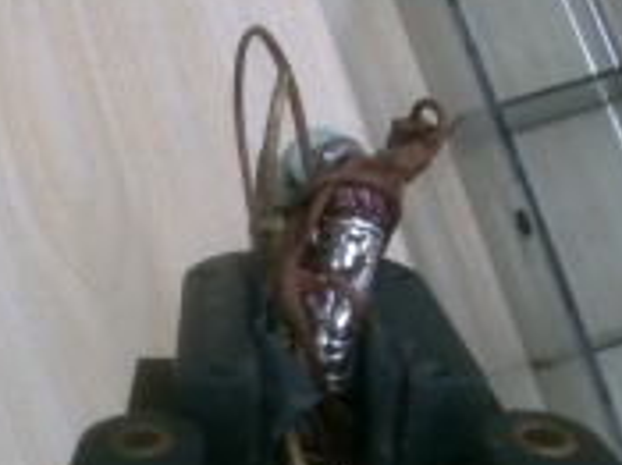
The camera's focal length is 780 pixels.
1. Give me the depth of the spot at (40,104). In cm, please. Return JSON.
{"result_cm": 20.3}
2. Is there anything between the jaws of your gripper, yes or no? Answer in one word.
Yes
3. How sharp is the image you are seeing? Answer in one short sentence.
The image is soft and blurry, with little fine detail.
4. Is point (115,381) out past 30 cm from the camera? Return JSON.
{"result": false}
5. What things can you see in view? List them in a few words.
Gripper jaws, shiny silver item, brown cord, pale wood-grain surface, framed panels
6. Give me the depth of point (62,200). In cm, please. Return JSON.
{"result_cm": 19.8}
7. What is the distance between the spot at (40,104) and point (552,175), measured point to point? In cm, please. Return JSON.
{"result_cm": 13.7}
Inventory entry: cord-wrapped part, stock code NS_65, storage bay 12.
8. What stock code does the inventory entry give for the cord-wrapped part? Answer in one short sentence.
The stock code is NS_65.
